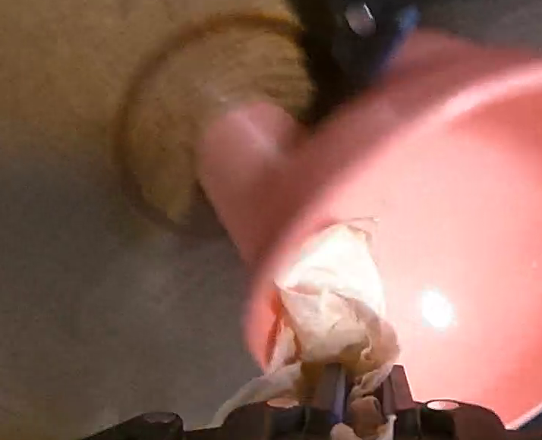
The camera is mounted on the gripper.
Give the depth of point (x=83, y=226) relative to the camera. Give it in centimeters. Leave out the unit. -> 17.5
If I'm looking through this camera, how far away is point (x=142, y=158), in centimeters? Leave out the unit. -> 17.4
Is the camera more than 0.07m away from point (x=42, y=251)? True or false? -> True
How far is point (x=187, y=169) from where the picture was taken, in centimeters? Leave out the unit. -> 18.5
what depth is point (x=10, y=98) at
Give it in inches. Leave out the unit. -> 5.7
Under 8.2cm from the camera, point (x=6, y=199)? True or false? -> False
